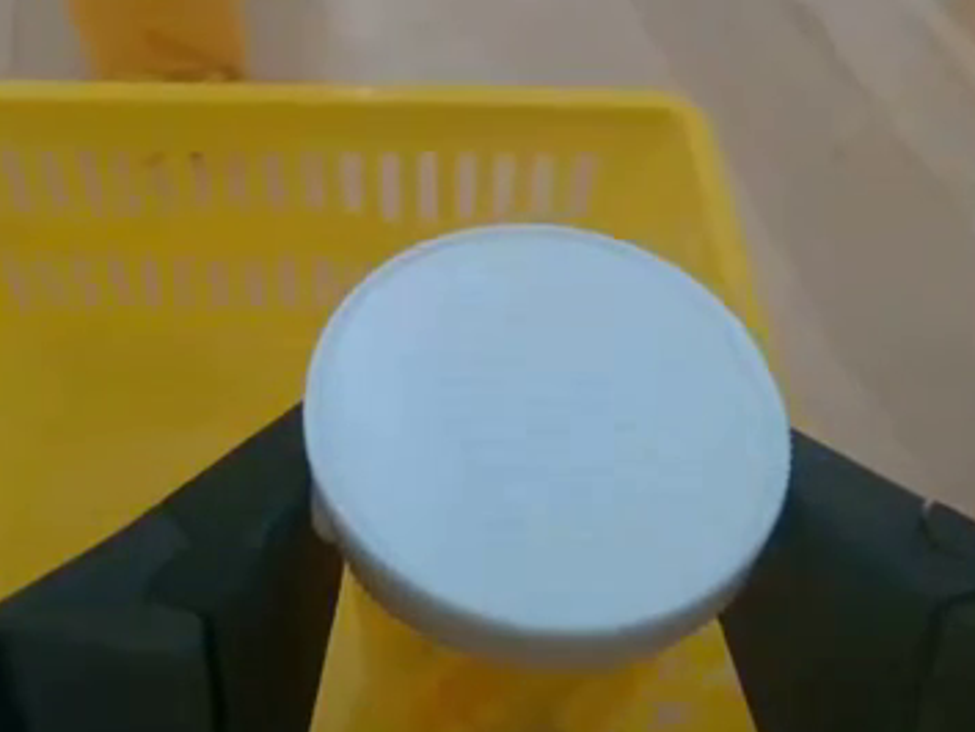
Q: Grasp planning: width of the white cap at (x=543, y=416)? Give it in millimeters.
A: 44
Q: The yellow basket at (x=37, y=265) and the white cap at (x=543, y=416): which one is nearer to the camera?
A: white cap
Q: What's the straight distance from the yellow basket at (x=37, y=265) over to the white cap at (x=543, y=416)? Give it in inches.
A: 5.1
